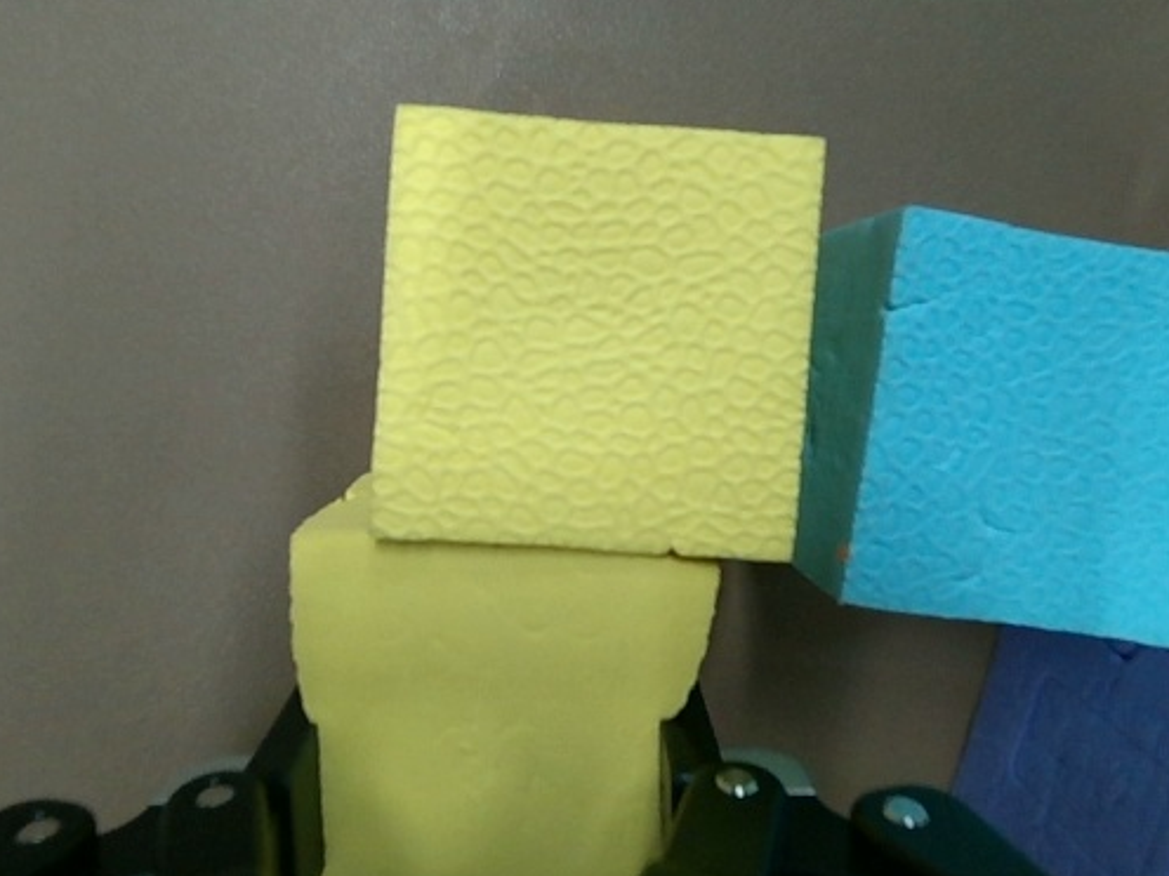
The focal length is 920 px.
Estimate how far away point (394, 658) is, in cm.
12.4
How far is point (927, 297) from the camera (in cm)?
12.4
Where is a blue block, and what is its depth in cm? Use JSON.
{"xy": [1033, 417], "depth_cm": 12.5}
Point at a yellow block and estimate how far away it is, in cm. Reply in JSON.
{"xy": [489, 688], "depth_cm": 12.4}
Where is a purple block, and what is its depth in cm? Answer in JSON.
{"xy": [1137, 771], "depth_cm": 14.5}
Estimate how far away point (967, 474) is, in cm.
12.5
